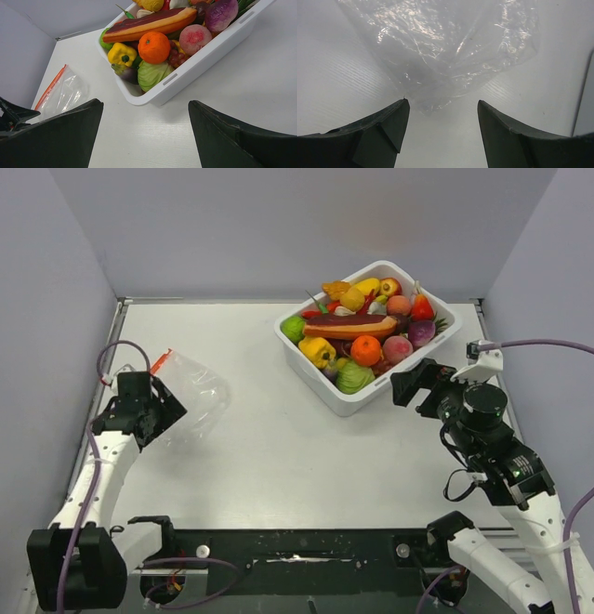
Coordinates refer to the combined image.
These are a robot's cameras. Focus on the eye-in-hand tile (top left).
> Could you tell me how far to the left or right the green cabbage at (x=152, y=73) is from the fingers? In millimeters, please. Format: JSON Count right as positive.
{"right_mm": 14}
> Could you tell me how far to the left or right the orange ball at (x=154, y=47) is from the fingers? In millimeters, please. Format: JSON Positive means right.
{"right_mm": 16}
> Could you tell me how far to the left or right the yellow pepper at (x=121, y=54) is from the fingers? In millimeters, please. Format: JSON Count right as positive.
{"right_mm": -67}
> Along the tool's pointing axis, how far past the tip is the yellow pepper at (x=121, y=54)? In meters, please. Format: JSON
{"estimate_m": 0.235}
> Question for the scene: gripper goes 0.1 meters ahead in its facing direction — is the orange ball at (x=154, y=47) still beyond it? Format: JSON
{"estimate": true}
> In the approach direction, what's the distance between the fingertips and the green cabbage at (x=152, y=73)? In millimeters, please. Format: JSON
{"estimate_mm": 167}
